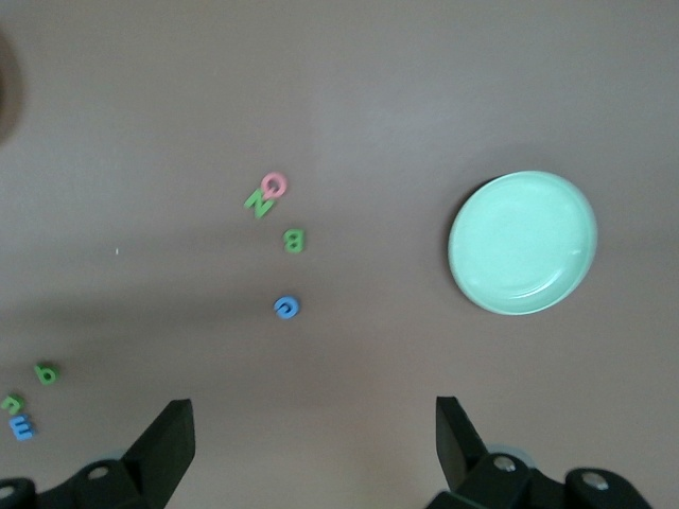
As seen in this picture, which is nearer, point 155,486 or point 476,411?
point 155,486

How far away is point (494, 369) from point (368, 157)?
367 mm

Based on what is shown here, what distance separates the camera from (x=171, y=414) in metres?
0.13

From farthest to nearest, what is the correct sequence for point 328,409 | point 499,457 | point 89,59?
point 328,409, point 89,59, point 499,457

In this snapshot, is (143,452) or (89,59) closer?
(143,452)

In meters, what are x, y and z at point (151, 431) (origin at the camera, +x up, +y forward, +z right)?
(-0.053, 0.123, -0.058)

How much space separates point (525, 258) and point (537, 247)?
2.2cm

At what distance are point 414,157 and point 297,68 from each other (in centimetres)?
19.2

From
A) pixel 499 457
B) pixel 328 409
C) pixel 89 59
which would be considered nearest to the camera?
pixel 499 457

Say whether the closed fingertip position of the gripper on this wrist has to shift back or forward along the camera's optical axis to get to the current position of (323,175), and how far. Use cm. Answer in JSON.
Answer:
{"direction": "forward", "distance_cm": 39.5}

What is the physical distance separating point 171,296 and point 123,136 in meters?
0.23

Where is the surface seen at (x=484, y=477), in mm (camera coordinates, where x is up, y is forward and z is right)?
(-54, 99, 35)

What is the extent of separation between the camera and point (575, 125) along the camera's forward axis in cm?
55.0

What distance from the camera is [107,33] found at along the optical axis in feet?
1.70

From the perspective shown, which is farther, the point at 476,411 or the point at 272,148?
the point at 476,411

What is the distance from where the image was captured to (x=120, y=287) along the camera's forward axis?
58.4cm

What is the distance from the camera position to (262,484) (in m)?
0.65

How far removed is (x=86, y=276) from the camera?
1.903 feet

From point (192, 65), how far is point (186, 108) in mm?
55

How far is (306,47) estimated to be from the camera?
527mm

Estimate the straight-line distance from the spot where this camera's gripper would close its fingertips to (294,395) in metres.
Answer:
0.48

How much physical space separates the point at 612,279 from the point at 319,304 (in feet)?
1.40

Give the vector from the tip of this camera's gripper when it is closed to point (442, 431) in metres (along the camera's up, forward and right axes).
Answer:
(-0.001, -0.022, 0.046)

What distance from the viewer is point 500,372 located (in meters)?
0.62

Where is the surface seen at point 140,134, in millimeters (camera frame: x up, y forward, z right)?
(163, 544, -269)

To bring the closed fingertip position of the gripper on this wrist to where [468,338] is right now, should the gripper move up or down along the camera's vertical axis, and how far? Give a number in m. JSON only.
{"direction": "down", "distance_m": 0.063}

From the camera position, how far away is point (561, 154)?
0.56 metres
